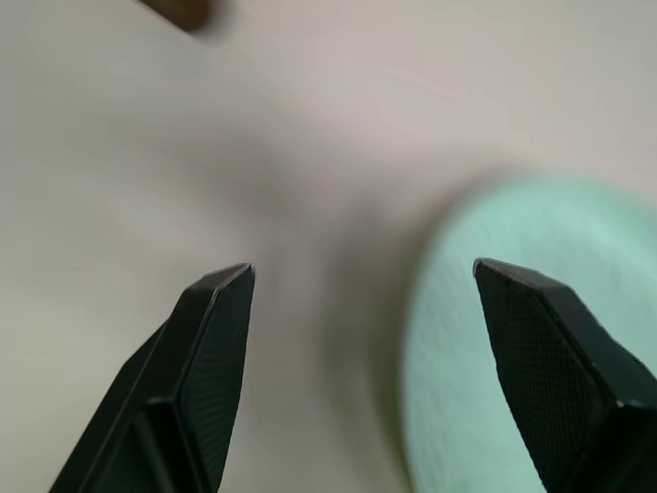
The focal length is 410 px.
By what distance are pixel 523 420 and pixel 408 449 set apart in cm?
7.3

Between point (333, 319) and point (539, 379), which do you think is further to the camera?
point (333, 319)

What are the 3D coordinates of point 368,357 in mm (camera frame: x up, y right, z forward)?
(-42, 17, 151)

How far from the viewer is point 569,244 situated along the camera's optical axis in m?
0.206

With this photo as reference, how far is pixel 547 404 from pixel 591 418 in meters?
0.010

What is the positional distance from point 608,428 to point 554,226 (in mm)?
172

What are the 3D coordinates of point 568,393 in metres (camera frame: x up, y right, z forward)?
(-0.024, 0.040, 0.065)

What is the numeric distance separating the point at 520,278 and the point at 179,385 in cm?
6.7

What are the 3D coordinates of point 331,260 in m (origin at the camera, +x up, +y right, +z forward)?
(-0.006, 0.003, 0.163)

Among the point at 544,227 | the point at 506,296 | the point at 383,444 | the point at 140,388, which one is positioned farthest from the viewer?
the point at 544,227

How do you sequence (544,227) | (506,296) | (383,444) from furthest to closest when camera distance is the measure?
1. (544,227)
2. (383,444)
3. (506,296)

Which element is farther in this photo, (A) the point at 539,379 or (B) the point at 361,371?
(B) the point at 361,371

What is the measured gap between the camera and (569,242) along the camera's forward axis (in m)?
0.207

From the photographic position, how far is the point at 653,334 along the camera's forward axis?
0.667 ft

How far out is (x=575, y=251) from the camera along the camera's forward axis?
0.677 ft

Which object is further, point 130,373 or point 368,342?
point 368,342

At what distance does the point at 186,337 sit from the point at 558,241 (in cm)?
19.9

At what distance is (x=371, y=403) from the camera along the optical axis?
145 millimetres

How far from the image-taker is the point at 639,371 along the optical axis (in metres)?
0.060

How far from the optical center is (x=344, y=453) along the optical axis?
0.133 m

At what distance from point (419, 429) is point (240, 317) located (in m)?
0.091

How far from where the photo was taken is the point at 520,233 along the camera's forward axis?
0.196m

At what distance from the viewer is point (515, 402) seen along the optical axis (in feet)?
0.267
